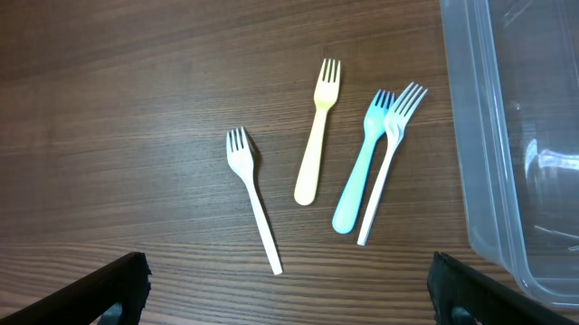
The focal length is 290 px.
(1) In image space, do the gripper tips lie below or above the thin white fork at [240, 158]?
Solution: below
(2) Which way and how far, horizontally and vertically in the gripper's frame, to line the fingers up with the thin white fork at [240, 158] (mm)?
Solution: 54 mm left, 65 mm down
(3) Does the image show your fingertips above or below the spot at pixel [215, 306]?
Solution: above
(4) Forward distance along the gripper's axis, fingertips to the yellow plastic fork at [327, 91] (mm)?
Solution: 255 mm
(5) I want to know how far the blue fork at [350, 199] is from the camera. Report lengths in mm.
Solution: 303 mm
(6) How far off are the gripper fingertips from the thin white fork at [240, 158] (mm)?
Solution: 236 mm
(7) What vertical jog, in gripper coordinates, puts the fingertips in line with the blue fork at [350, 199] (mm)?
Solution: 96 mm down
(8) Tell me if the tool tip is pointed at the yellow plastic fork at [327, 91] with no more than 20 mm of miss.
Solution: no
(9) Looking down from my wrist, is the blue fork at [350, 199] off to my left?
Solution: no
